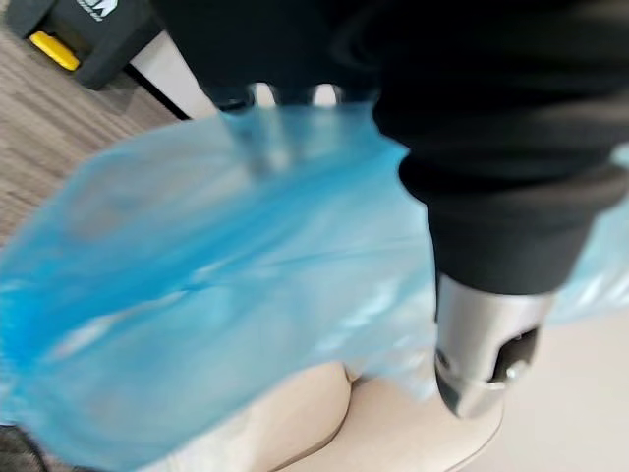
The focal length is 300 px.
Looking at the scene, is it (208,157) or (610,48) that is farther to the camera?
(208,157)

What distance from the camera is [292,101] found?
0.324ft

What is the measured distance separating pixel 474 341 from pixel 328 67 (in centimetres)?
7.0

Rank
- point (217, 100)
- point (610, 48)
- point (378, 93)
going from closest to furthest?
point (610, 48) → point (378, 93) → point (217, 100)

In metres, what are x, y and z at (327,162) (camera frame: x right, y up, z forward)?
(0.002, 0.044, 0.163)

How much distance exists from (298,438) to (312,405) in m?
0.07

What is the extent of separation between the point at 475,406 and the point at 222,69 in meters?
0.11

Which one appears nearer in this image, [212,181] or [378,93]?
[378,93]

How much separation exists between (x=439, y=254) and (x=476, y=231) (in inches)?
0.47

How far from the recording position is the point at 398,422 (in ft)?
1.83

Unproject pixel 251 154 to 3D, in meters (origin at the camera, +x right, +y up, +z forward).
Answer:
(-0.036, 0.043, 0.146)

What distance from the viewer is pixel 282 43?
0.201ft

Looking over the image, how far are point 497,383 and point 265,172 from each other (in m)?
0.15

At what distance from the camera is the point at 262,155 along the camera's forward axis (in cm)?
16.3

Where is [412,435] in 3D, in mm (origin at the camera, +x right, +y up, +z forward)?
(151, -331, 520)

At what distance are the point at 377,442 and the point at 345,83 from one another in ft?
1.86

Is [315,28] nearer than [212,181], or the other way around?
[315,28]

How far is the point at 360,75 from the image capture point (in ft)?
0.22

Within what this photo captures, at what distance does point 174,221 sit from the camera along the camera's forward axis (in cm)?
19.4

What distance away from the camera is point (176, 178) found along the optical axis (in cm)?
13.5

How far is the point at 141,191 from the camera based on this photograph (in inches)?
6.09

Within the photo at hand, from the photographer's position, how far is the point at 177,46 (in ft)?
0.21

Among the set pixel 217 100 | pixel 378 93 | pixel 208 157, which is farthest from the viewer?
pixel 208 157
